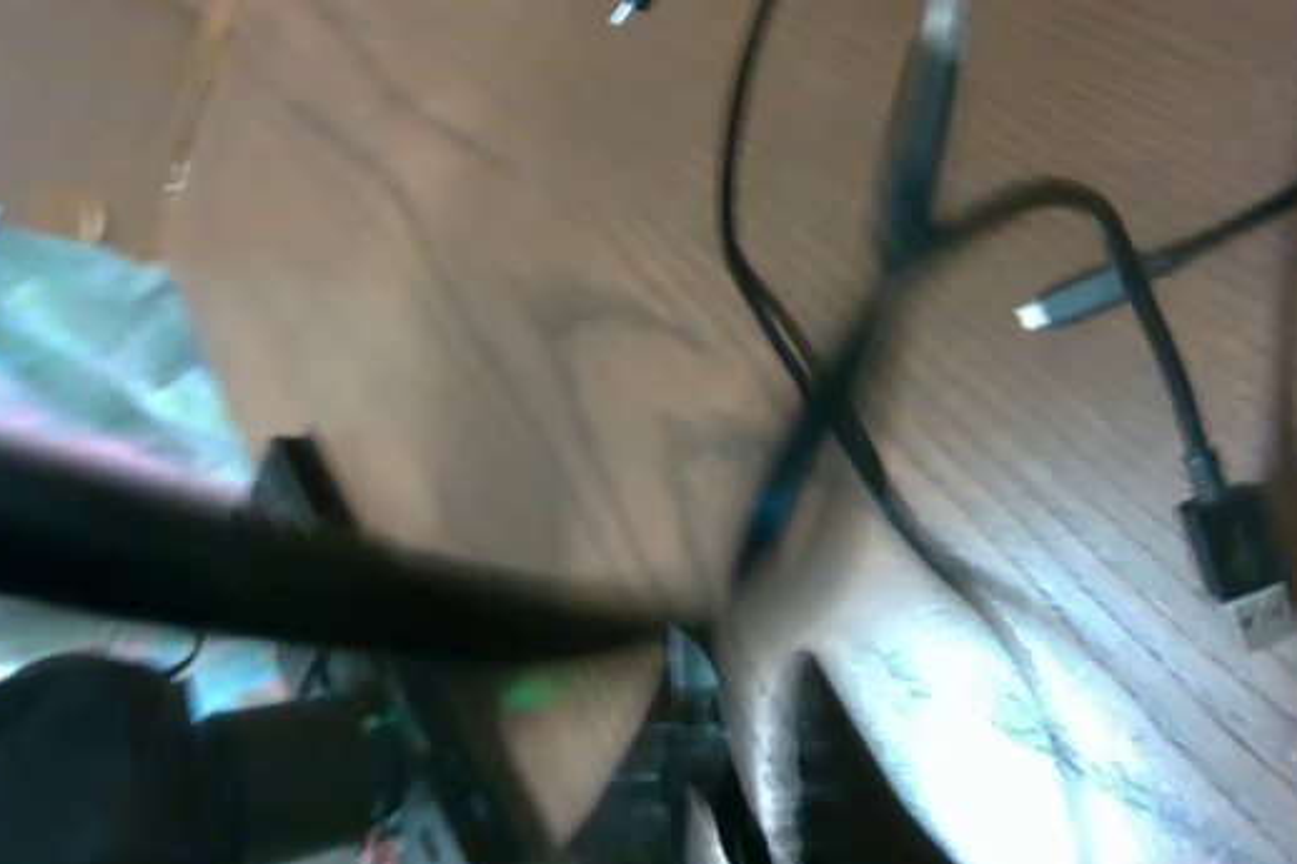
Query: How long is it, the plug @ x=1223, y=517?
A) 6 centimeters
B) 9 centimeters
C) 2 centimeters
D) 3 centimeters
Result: D
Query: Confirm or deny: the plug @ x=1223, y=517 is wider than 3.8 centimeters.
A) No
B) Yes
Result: A
